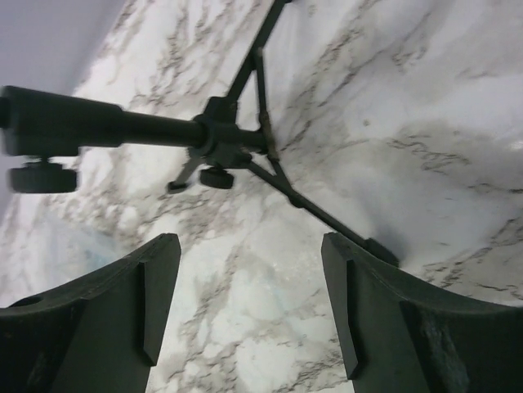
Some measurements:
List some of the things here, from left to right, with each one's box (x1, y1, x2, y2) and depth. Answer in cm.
1. black tripod: [0, 0, 398, 265], 10.9 cm
2. clear plastic bag: [42, 213, 125, 288], 43.9 cm

